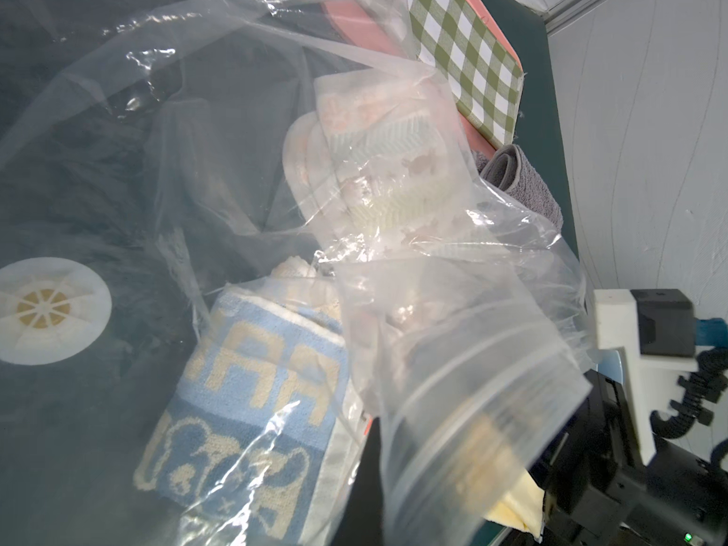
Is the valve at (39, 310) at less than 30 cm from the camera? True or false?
true

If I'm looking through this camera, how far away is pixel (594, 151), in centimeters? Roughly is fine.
roughly 56 cm

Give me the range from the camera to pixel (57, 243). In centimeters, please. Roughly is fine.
roughly 19 cm

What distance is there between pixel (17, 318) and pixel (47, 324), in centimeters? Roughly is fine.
roughly 1 cm

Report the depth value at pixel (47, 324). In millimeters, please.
roughly 187 mm

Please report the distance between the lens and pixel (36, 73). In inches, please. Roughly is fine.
roughly 8 in

